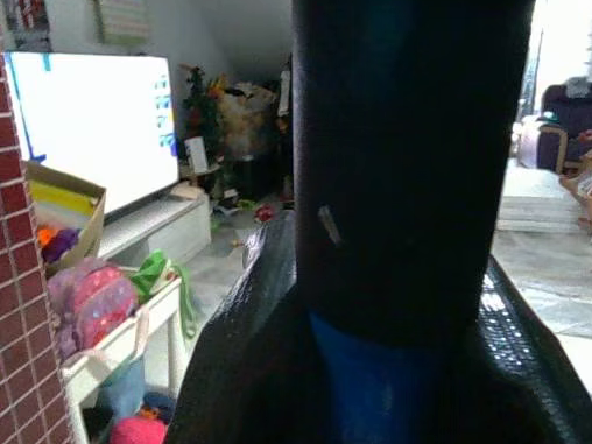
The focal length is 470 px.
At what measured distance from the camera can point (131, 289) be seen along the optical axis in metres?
1.153

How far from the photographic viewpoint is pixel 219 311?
67 millimetres

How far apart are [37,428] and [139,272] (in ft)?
1.622

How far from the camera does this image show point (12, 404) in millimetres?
779

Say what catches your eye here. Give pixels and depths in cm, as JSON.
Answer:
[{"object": "blue handle", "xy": [374, 396], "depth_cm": 6.3}]

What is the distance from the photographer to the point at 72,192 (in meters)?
1.256

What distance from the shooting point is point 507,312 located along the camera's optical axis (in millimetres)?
64

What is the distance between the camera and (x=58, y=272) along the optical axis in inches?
41.53

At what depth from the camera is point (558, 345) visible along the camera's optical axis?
62 millimetres

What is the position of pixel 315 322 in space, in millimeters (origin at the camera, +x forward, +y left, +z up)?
(63, -3, -13)

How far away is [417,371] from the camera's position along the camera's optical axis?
0.201ft

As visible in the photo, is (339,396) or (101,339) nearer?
(339,396)

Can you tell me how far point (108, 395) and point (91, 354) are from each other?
0.909ft

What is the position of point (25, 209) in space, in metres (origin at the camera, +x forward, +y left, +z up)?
(0.774, 0.435, 0.021)

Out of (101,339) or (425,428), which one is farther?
(101,339)

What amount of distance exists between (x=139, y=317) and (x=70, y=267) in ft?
0.636

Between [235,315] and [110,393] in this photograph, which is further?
[110,393]
